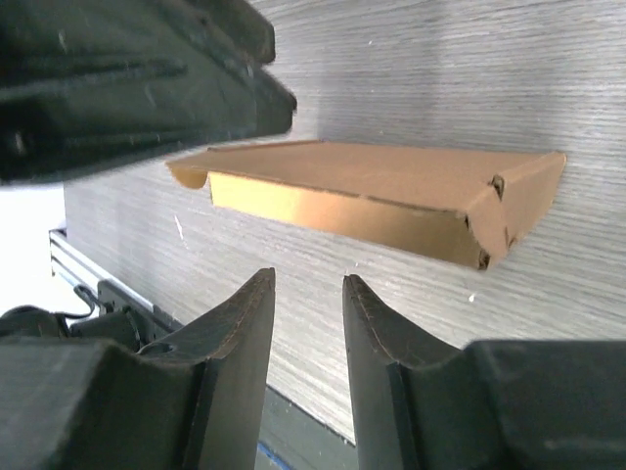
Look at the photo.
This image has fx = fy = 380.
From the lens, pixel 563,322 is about 0.167 metres away.
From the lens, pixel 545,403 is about 0.032 metres away.
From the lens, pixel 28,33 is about 0.085 metres away.
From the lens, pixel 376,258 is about 0.226 metres away.
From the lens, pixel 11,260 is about 0.587 metres away.
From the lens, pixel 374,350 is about 0.076 metres away.
